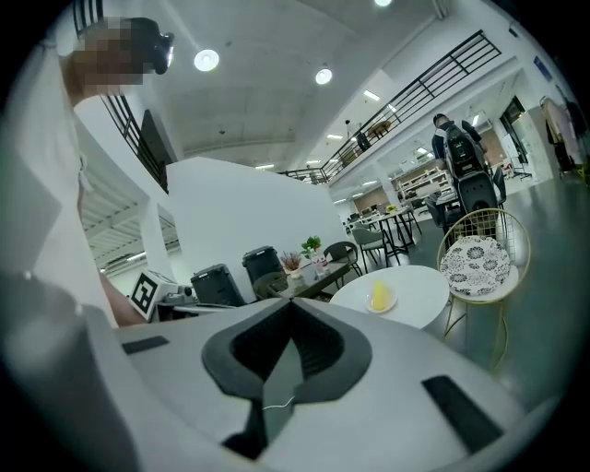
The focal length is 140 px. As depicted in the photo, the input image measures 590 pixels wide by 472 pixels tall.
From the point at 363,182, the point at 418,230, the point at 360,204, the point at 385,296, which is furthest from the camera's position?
the point at 360,204

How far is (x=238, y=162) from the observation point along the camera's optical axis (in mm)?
6350

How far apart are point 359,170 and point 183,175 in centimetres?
533.6

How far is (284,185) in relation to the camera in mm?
3443

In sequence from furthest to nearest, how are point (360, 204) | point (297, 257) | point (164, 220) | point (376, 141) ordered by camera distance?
point (360, 204), point (376, 141), point (164, 220), point (297, 257)

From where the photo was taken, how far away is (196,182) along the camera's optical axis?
2616 millimetres

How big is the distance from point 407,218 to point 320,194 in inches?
91.29

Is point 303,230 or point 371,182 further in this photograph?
point 371,182

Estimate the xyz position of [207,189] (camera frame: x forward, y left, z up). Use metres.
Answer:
(2.687, 1.892, 0.950)

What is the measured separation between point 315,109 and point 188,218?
610.9 cm

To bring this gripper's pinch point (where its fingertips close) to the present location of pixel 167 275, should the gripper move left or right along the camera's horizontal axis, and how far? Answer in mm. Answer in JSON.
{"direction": "left", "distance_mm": 1759}

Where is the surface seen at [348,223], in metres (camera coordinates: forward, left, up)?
(7.666, -3.038, 0.540)

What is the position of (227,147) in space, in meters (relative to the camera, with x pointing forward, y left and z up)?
(5.252, 2.981, 3.803)

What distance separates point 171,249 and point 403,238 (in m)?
6.21

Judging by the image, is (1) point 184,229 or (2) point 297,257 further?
(1) point 184,229

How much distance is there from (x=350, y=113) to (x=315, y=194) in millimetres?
4302

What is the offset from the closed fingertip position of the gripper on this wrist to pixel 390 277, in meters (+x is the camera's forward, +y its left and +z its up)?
(0.485, -0.477, -0.164)

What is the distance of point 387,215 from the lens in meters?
2.29

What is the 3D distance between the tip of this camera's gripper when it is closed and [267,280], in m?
1.79

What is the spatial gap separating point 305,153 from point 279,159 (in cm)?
157.7

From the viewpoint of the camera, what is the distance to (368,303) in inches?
18.32

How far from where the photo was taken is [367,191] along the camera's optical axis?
23.444ft

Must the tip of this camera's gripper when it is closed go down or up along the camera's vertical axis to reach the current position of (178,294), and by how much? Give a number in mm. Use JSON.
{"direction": "down", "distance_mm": 56}

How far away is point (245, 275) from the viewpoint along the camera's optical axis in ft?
8.59

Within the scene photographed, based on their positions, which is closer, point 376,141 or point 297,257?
point 297,257

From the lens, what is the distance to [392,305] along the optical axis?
38.4 centimetres

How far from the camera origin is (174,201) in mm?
2367
